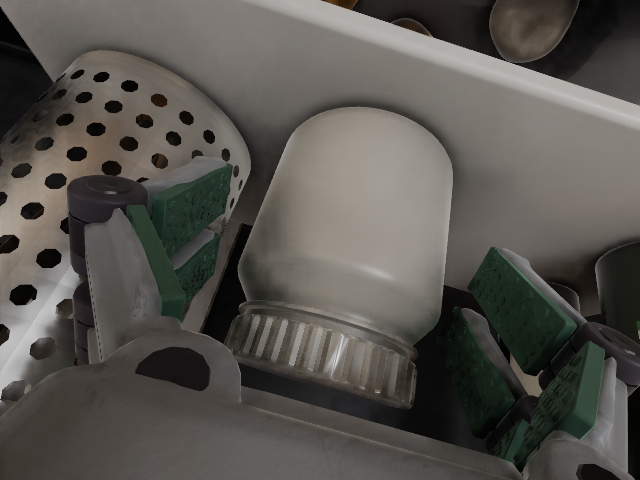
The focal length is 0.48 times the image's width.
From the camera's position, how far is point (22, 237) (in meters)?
0.107

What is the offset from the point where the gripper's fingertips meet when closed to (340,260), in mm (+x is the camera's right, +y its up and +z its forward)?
(-3, 4, -25)

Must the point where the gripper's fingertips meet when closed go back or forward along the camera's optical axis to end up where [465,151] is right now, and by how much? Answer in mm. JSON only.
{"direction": "forward", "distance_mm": 19}

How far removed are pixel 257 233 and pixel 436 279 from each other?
7.1 centimetres

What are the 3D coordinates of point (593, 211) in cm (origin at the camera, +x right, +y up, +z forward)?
(13.8, 1.4, 16.0)

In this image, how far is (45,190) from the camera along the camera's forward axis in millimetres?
115

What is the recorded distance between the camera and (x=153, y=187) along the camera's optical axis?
83 millimetres

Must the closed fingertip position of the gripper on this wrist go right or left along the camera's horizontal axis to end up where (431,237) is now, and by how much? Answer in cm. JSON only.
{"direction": "right", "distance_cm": 3.3}

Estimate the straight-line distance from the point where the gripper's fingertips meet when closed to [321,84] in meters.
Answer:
0.078

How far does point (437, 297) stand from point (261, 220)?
0.074m

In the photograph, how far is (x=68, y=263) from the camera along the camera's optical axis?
111mm

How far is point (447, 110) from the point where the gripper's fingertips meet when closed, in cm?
7.7

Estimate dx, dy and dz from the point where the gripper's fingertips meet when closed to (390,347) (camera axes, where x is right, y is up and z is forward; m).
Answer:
(0.014, -0.026, -0.020)

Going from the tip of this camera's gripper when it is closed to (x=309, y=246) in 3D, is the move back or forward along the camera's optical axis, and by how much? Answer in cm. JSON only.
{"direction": "back", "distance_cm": 2.2}

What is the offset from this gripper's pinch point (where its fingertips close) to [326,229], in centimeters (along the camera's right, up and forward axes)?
(-0.7, 1.4, -2.0)

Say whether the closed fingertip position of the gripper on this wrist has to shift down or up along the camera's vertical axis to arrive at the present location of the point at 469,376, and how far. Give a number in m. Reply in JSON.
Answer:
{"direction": "down", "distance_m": 0.038}

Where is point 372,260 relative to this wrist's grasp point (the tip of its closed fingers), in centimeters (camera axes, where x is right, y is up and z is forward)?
(0.8, 0.4, -2.4)

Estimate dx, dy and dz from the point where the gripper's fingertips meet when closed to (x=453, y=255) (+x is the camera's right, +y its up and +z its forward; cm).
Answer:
(8.9, -0.1, 10.6)

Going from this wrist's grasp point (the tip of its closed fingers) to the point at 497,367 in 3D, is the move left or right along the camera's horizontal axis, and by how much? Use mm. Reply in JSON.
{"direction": "right", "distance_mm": 50}

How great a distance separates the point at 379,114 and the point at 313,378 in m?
0.104
